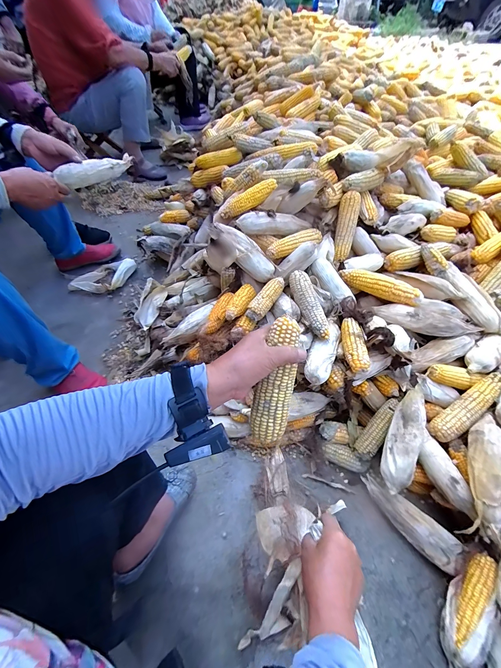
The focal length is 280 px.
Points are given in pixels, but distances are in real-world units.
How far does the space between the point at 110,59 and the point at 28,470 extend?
1.67 m

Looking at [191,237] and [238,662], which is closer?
[238,662]

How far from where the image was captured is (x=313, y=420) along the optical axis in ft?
2.25

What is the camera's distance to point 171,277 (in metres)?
0.95

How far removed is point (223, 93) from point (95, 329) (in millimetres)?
2381

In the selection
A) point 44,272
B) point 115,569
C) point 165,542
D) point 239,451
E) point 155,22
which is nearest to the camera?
point 115,569

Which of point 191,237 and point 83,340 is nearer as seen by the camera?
point 83,340

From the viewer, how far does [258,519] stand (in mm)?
513

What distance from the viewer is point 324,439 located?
682 mm

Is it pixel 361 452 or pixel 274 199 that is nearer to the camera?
pixel 361 452

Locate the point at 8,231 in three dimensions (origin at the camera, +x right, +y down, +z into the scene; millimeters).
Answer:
(-934, -397, 1080)

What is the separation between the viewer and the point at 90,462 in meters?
0.27

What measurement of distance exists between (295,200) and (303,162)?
0.582ft

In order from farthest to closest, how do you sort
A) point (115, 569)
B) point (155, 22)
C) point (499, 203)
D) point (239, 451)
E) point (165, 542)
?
point (155, 22), point (499, 203), point (239, 451), point (165, 542), point (115, 569)

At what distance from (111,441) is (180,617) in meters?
0.49

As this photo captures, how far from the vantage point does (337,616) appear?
0.970 ft

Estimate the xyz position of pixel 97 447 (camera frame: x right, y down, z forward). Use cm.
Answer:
(-14.6, 10.8, 26.7)

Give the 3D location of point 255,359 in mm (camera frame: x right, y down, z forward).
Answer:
(5, 29, 320)

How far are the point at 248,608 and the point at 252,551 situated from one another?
88 mm

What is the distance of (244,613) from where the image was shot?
1.755 ft

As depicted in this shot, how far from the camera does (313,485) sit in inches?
26.15

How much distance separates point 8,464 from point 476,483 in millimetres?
702

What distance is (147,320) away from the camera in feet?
2.64
